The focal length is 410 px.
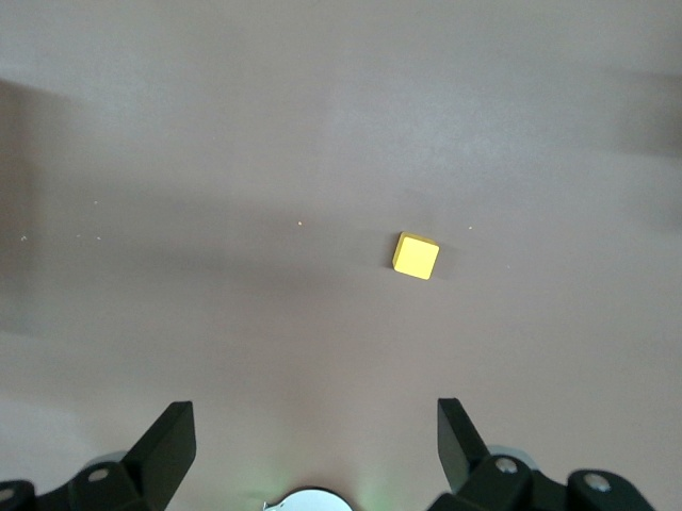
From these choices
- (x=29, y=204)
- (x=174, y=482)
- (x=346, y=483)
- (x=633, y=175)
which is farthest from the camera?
(x=346, y=483)

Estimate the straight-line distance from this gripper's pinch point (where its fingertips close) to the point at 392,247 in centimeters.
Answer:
45.8

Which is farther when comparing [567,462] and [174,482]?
[567,462]

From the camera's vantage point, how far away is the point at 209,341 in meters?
0.662

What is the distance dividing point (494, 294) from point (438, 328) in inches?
3.87

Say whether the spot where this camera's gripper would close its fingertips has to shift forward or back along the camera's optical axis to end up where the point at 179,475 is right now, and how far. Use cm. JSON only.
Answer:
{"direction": "back", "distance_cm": 2.8}

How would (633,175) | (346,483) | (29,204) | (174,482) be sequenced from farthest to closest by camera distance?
(346,483) > (29,204) > (633,175) > (174,482)

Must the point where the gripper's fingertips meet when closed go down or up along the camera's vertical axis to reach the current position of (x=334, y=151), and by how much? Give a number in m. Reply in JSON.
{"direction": "up", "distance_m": 0.209}

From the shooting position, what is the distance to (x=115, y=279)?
2.130ft

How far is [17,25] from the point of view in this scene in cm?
57.0

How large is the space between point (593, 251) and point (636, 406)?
0.866 ft

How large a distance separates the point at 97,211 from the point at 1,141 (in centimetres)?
17.0

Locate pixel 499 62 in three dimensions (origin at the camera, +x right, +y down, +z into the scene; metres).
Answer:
(0.206, -0.259, 0.543)

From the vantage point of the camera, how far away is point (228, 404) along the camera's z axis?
68.6 centimetres

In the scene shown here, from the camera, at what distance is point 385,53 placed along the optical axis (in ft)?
1.803

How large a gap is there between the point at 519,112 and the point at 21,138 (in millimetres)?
719

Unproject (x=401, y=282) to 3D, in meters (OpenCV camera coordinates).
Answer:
(0.086, 0.038, 0.619)

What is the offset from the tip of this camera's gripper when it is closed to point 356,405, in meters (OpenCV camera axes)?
(0.032, 0.181, 0.506)

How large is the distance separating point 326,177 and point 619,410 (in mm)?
581

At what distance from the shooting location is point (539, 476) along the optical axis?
10.6 cm

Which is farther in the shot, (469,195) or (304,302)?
(304,302)

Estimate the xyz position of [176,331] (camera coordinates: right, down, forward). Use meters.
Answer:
(-0.270, 0.120, 0.662)

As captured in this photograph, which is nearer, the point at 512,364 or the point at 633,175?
the point at 633,175

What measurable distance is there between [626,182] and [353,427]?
549 millimetres

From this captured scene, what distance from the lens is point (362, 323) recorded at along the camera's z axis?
638 mm

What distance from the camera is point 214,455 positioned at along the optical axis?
71.1 centimetres

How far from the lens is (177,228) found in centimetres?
62.3
